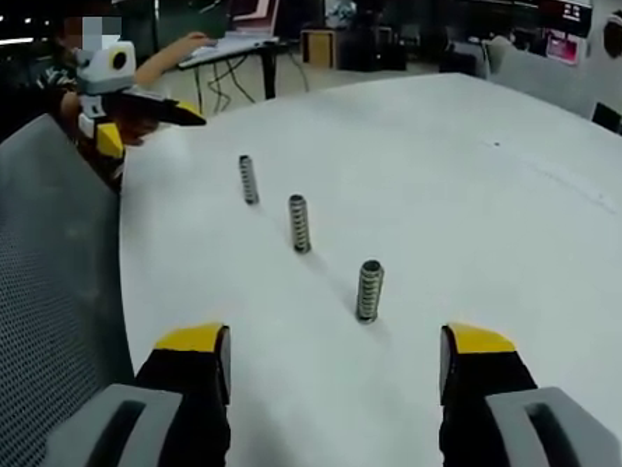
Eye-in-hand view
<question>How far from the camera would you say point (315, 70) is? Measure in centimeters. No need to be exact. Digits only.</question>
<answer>430</answer>
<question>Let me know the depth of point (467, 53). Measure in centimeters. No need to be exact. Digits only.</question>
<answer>333</answer>
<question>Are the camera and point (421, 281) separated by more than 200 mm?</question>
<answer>yes</answer>
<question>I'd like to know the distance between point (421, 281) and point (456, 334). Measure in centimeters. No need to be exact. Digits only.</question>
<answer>16</answer>
